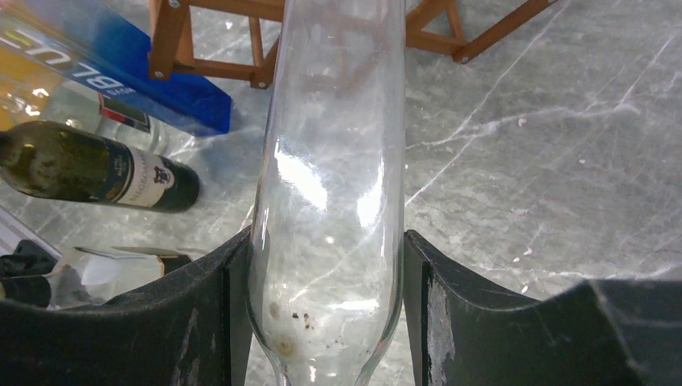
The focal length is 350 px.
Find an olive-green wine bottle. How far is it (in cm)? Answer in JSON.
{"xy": [63, 164], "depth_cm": 32.3}
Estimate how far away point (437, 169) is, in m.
0.42
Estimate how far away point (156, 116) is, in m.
0.42
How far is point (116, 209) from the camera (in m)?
0.53
